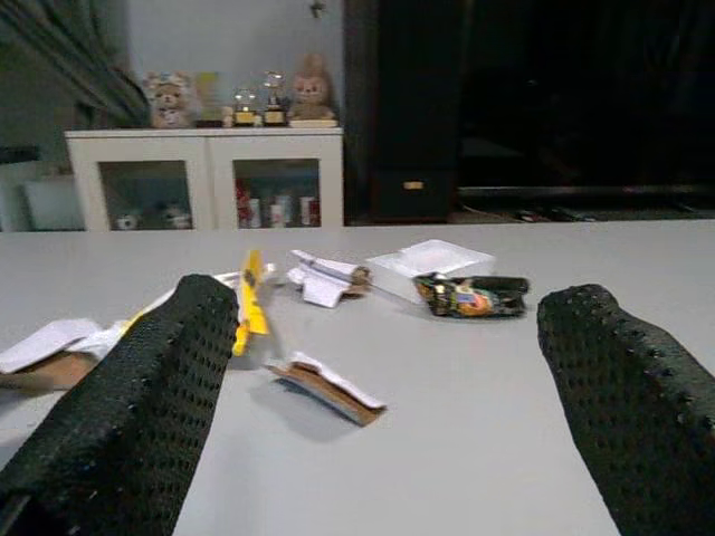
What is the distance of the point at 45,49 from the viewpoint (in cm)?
133.0

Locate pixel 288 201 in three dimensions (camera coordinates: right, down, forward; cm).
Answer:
(-19.7, -18.0, 129.4)

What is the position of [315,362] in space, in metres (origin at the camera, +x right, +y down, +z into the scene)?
(-0.034, 0.080, 0.370)

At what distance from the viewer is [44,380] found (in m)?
0.363

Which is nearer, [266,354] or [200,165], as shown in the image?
[266,354]

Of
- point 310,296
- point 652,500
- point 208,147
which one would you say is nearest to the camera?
point 652,500

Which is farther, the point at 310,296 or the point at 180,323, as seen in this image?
the point at 310,296

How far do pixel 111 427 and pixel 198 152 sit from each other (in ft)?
4.034

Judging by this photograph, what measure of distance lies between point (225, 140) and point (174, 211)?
10.97 inches

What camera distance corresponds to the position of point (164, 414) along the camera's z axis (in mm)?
67

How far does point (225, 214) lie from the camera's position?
1.245 meters

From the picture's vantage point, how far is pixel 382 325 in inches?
18.66

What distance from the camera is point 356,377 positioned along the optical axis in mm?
380

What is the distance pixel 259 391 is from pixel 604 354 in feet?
1.051

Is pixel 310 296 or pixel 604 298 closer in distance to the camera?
pixel 604 298

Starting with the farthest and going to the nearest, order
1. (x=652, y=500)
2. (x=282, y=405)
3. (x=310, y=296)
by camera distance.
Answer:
1. (x=310, y=296)
2. (x=282, y=405)
3. (x=652, y=500)

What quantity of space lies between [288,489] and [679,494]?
247mm

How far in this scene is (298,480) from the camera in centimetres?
27.6

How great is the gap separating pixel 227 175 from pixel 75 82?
0.629 m

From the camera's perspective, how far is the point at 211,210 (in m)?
1.237

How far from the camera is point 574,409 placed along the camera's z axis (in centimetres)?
8.8

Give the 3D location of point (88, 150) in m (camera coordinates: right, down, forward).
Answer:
(-0.690, -0.294, 1.156)

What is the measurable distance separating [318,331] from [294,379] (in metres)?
0.118
